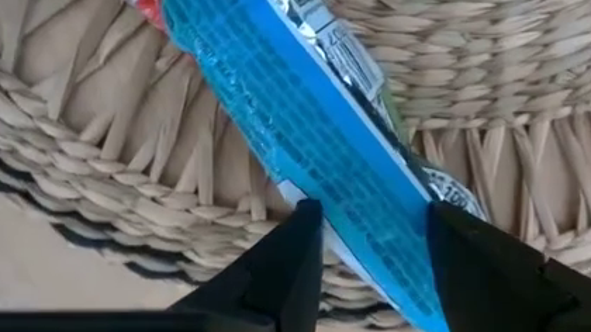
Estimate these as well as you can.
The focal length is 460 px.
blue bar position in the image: [301, 125]
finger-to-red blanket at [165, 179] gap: Red blanket not visible.
